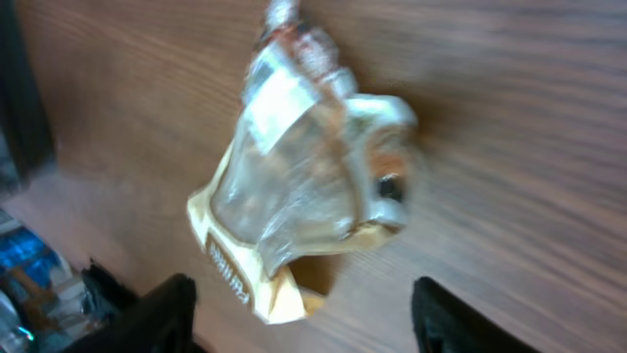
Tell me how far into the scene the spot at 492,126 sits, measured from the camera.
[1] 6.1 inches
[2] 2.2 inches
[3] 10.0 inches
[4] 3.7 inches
1
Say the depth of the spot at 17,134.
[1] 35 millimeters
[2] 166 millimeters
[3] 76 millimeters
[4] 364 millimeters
4
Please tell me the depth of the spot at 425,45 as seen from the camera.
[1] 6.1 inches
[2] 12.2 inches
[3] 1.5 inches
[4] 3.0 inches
1
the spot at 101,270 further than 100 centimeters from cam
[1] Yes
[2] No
2
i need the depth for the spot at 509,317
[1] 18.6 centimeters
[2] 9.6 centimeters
1
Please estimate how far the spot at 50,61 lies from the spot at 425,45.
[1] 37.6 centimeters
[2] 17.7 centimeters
1
